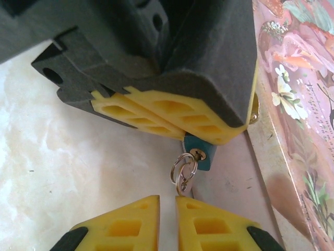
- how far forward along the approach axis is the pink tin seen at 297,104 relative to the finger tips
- 0.04 m.
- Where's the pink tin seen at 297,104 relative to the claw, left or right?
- Right.
